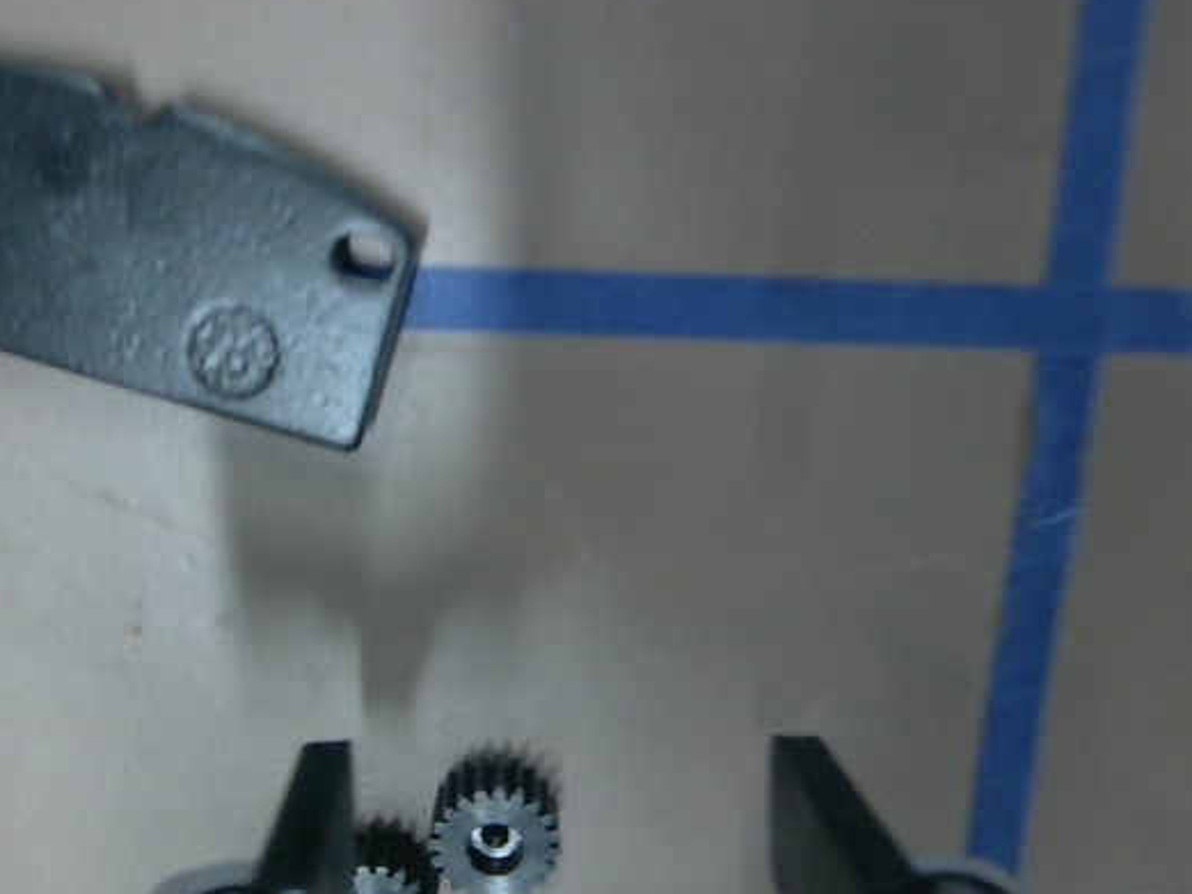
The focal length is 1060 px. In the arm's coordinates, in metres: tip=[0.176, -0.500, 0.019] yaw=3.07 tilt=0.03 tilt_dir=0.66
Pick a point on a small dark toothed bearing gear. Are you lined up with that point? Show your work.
Small dark toothed bearing gear: pixel (495, 828)
Going straight down, the gripper lands at: (553, 733)
Gap right in the picture ≈ -0.010 m
Gap up in the picture ≈ -0.016 m
Picture right, in the arm's axes = (cos(yaw), sin(yaw)) = (cos(3.07), sin(3.07)) = (-0.997, 0.072)
Picture up, in the arm's axes = (-sin(yaw), cos(yaw)) = (-0.072, -0.997)
Move = gap right · picture right + gap up · picture up = -0.010 · (-0.997, 0.072) + (-0.016) · (-0.072, -0.997) = (0.011, 0.015) m
Target = tip + move = (0.176, -0.500) + (0.011, 0.015) = (0.187, -0.485) m
Distance to move = √(0.011² + 0.015²) = 0.019 m
Lined up (within 0.02 m)? 0.019 < 0.02, so yes
